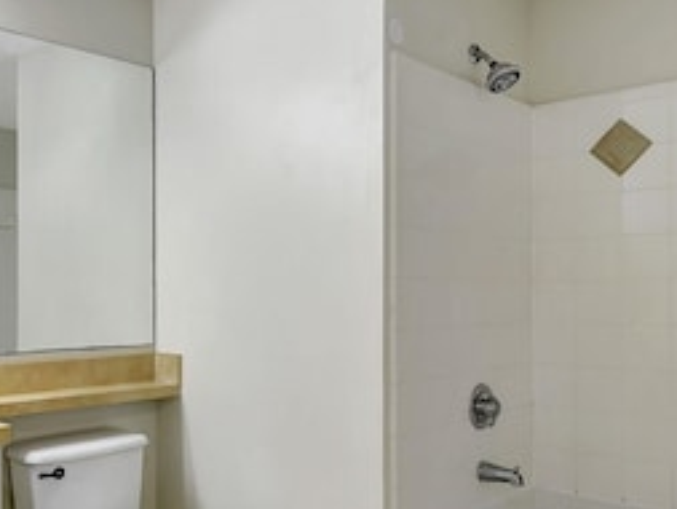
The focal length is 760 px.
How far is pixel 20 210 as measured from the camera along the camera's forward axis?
2.39 metres

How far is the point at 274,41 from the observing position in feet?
7.97

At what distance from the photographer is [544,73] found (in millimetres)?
2955

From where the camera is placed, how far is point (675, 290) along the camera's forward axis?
8.76 feet

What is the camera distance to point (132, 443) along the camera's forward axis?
2393 millimetres

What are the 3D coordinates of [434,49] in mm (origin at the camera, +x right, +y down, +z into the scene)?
(274, -626, 2433)

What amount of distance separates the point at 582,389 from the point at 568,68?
44.7 inches

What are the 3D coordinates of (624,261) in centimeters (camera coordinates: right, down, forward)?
(93, 2, 276)

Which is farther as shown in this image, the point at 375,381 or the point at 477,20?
the point at 477,20

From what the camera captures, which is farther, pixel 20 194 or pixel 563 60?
pixel 563 60

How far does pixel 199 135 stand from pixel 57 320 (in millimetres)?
802

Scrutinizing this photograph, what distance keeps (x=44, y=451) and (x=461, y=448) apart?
1299mm

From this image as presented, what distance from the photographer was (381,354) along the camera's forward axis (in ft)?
7.15

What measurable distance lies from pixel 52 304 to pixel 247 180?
0.78 metres

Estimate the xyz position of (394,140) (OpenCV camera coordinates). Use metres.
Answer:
(0.14, -0.32, 2.24)

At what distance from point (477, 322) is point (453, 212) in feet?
1.24

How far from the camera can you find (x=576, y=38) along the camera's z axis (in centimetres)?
289

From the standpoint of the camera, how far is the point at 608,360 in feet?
9.11

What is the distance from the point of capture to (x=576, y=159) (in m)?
2.88

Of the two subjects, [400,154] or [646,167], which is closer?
[400,154]

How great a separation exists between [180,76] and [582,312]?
1.63 m
